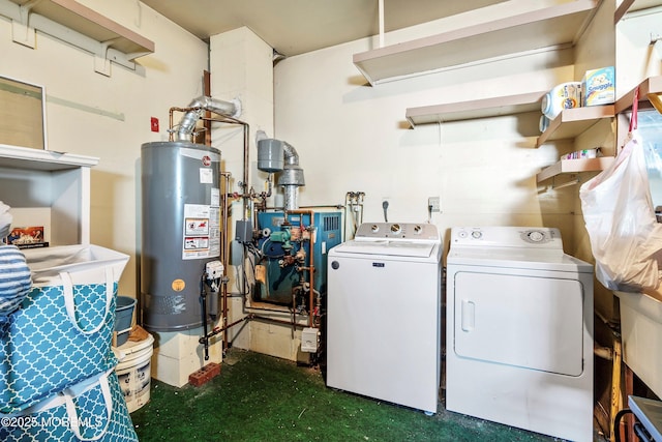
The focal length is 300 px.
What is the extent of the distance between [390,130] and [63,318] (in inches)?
96.2

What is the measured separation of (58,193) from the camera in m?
1.69

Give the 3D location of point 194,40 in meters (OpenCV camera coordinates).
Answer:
(-1.26, -1.66, 2.76)

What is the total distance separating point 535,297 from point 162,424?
7.24 feet

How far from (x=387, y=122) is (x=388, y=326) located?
1723 millimetres

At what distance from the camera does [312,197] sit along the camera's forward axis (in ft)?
9.72

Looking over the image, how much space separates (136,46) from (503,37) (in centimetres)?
250

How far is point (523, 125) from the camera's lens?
2213 millimetres

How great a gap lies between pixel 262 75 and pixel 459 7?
1.77 meters

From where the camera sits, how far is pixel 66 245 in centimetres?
153

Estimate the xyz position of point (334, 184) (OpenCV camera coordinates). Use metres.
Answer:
(0.03, -0.35, 2.87)

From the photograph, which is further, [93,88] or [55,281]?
[93,88]

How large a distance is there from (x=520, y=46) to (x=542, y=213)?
3.95 ft

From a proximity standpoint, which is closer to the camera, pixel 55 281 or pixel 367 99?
pixel 55 281

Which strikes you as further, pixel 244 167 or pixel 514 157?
pixel 244 167

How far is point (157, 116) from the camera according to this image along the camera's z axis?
2.44m

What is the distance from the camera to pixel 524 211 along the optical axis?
2223 millimetres

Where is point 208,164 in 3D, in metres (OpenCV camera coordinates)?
(-0.85, -0.39, 2.06)

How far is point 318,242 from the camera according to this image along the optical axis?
7.79 ft

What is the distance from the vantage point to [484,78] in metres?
2.32

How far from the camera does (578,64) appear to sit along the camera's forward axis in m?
1.99

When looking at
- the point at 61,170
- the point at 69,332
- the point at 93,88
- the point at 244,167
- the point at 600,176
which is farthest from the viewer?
the point at 244,167

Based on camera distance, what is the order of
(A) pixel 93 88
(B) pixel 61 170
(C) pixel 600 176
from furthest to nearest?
(A) pixel 93 88
(B) pixel 61 170
(C) pixel 600 176
